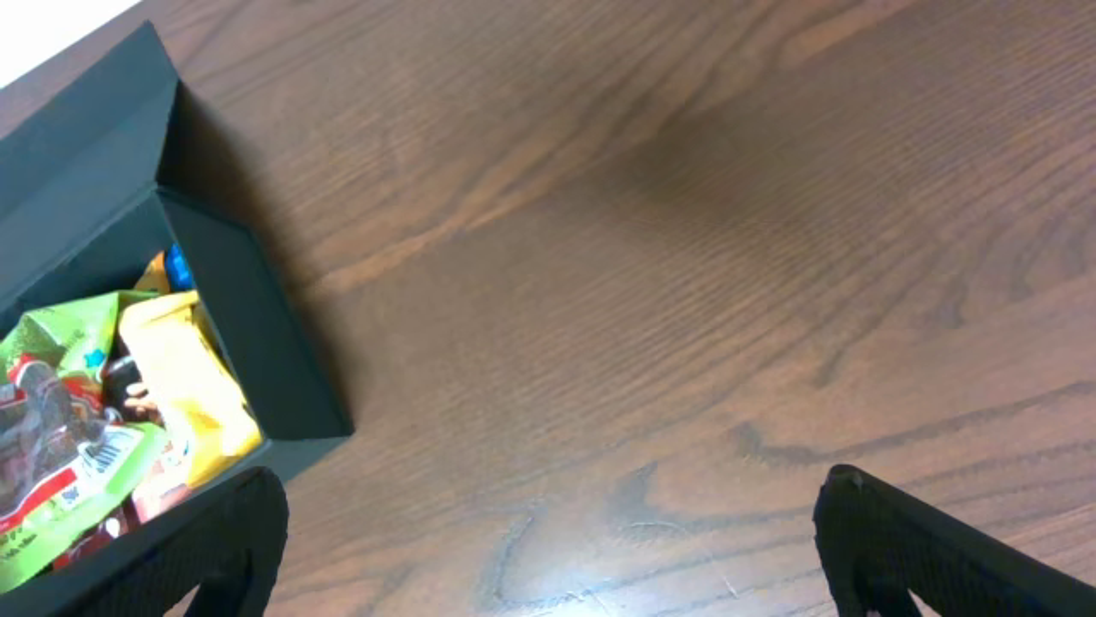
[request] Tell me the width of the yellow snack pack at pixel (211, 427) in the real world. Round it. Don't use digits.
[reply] Four centimetres
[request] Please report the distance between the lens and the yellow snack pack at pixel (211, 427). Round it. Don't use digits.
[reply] Thirty-one centimetres
